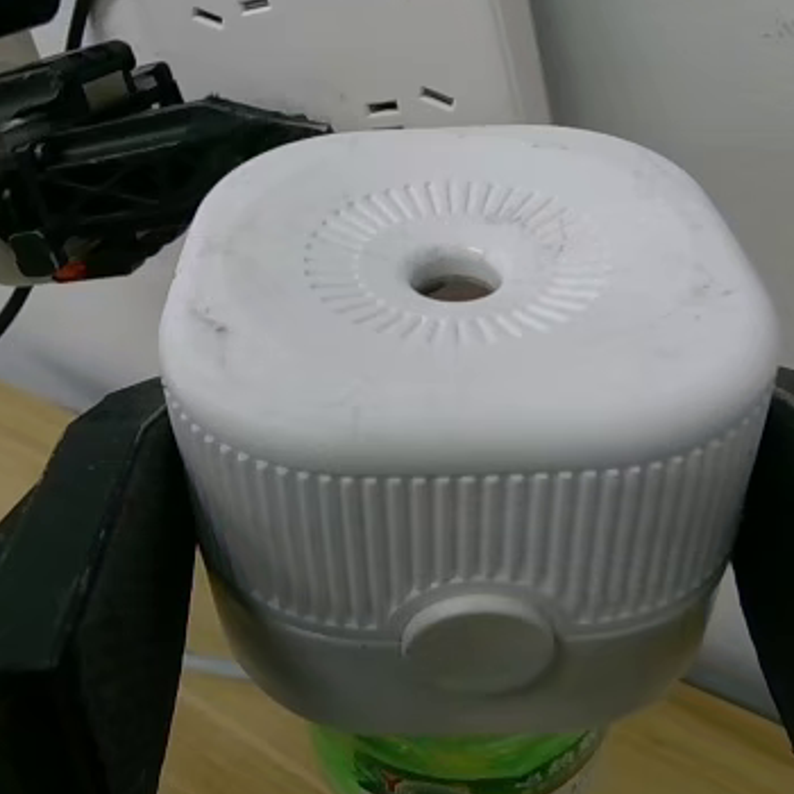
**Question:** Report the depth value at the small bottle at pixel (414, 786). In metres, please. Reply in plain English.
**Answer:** The camera is separated from the small bottle at pixel (414, 786) by 0.092 metres.

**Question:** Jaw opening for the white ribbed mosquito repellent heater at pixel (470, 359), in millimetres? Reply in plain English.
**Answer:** The real width of the white ribbed mosquito repellent heater at pixel (470, 359) is roughly 49 millimetres.

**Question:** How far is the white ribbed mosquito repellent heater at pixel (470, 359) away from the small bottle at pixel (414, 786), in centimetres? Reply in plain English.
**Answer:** The distance separating the white ribbed mosquito repellent heater at pixel (470, 359) and the small bottle at pixel (414, 786) is roughly 5.0 centimetres.

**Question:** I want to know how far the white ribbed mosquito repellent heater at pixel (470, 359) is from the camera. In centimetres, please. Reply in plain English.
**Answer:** The camera is separated from the white ribbed mosquito repellent heater at pixel (470, 359) by 7.2 centimetres.

